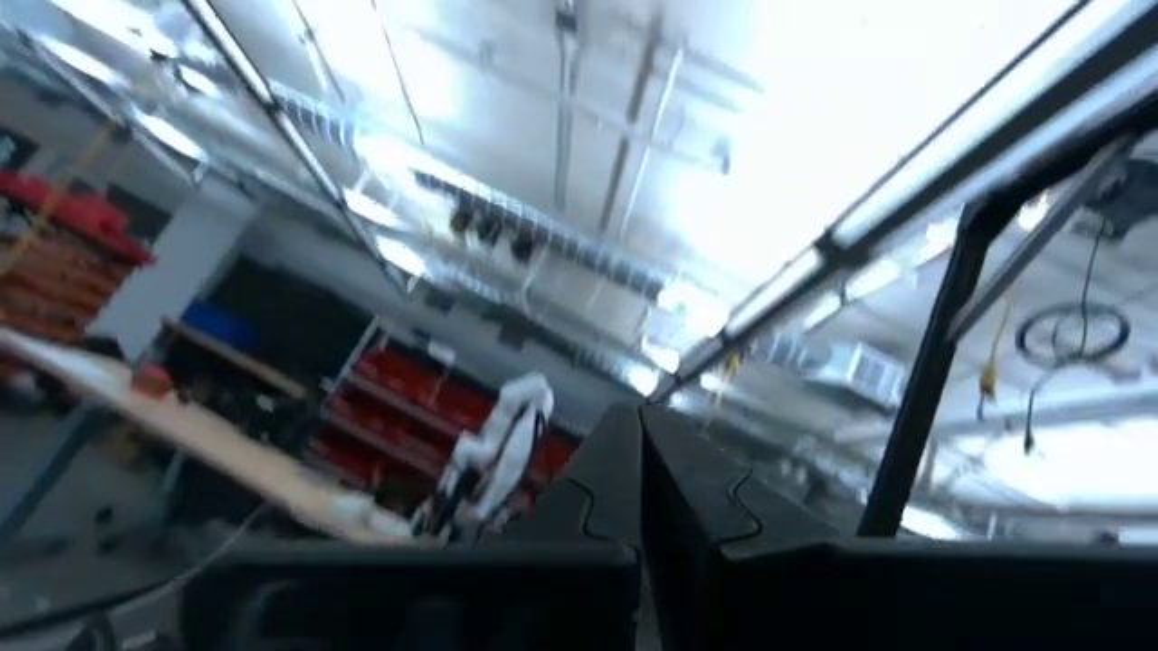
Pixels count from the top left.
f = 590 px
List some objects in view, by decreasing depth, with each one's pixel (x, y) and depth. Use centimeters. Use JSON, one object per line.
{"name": "ceiling light", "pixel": [395, 252], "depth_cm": 482.5}
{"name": "ceiling light", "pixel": [169, 134], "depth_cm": 469.2}
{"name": "ceiling light", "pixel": [664, 357], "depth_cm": 469.1}
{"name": "ceiling light", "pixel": [643, 378], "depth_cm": 468.1}
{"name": "ceiling light", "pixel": [355, 201], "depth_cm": 457.7}
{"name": "ceiling light", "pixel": [78, 60], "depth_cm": 422.6}
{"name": "ceiling light", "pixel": [699, 310], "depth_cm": 408.6}
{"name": "silver air duct", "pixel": [308, 114], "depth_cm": 398.7}
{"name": "ceiling light", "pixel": [192, 78], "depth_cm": 398.4}
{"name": "blue bin", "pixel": [234, 331], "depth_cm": 379.4}
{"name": "coiled black cable", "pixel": [1068, 346], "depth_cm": 264.0}
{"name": "orange object", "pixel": [151, 380], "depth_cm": 250.0}
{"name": "ceiling light", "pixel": [800, 268], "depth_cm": 232.6}

